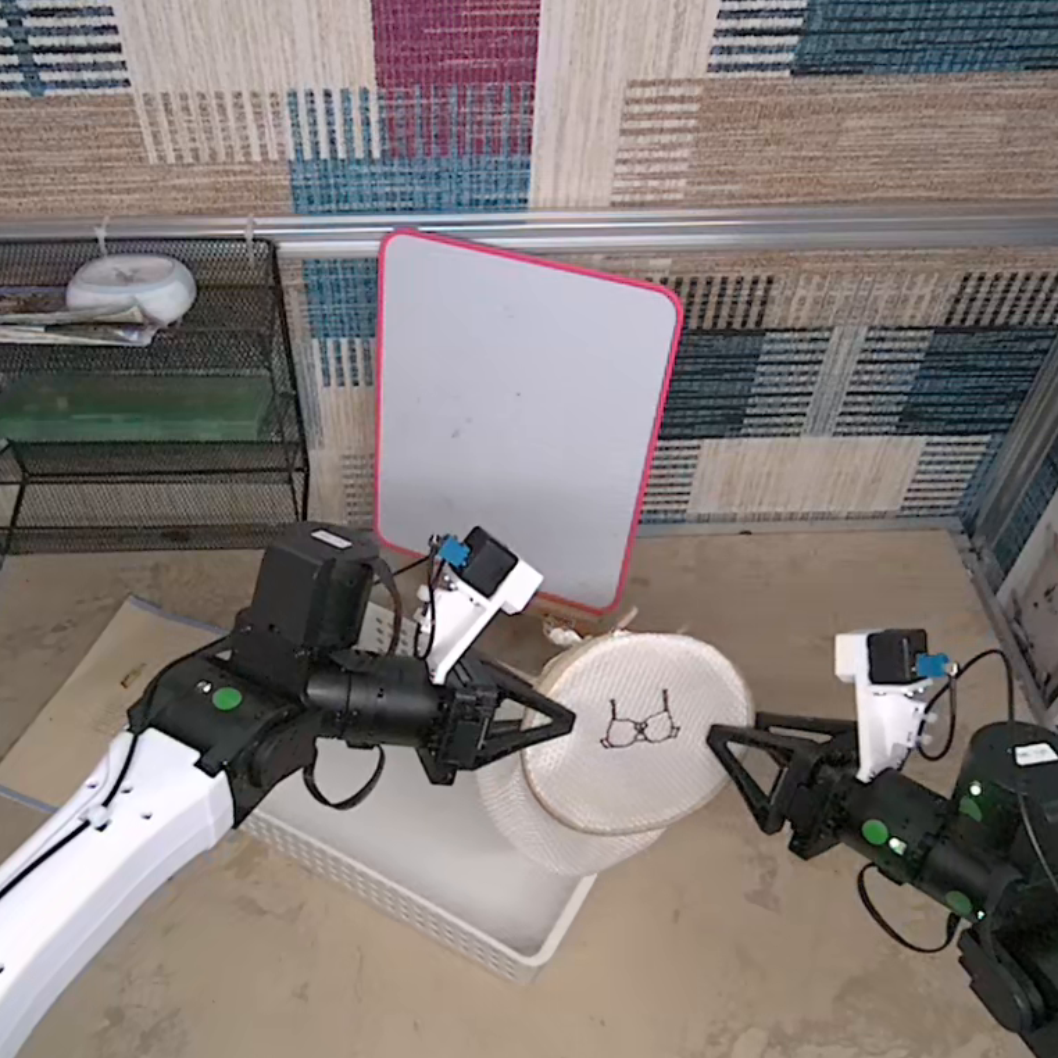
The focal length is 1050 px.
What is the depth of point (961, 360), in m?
1.101
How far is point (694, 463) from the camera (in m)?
1.203
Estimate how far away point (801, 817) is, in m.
0.650
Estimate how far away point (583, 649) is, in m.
0.683
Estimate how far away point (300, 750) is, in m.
0.580
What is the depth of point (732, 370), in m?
1.116
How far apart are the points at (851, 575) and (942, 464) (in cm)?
16.6
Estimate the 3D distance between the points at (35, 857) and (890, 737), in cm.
49.4
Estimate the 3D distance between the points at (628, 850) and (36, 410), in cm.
67.9
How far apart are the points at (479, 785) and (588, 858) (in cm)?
9.8
